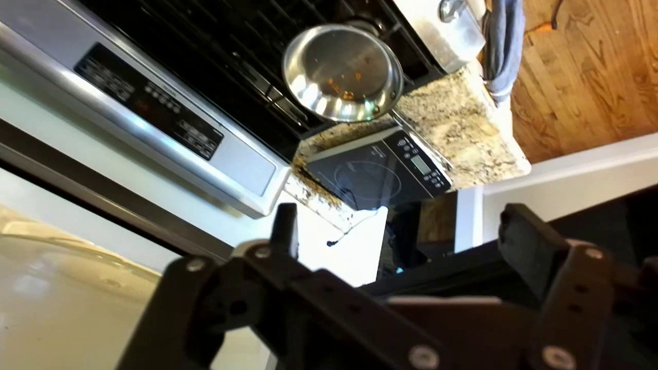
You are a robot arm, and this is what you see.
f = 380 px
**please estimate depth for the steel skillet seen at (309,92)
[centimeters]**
86.0cm

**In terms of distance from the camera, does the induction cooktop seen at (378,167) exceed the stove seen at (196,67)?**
yep

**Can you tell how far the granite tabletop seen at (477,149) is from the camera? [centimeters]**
101.9cm

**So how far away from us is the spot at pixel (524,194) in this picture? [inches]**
94.2in

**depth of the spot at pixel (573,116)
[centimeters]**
204.8cm

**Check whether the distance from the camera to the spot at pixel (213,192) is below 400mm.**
nope

